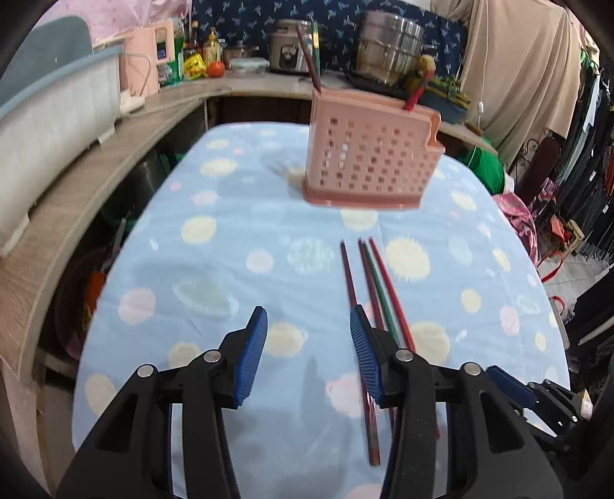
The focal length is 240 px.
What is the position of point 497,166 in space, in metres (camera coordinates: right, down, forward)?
(0.947, -0.414, 0.839)

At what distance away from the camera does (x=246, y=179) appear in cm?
33.6

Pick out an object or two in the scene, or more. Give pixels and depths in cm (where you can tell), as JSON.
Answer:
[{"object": "white tub", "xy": [50, 115]}, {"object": "wooden counter", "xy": [96, 173]}, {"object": "blue spotted tablecloth", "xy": [230, 269], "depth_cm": 23.6}, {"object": "pink perforated utensil basket", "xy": [368, 161], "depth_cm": 26.7}]

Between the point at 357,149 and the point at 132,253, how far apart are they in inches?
11.68

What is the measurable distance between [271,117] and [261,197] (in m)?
0.60

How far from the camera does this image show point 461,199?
0.38 metres

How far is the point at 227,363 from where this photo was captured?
7.6 cm

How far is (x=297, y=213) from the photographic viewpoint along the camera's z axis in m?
0.30

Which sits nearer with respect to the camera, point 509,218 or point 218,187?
point 218,187

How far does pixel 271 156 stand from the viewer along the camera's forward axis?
0.39 metres

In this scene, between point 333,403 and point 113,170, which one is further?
point 113,170

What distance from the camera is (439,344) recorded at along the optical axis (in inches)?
8.04

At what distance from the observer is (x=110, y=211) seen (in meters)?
0.45

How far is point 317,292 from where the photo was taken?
0.23 m

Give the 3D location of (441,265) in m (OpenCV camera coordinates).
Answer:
(0.172, 0.022, 0.270)

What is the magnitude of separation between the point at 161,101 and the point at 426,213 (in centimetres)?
63.8

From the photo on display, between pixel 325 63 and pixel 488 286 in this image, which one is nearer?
pixel 488 286

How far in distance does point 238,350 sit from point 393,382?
0.194 feet
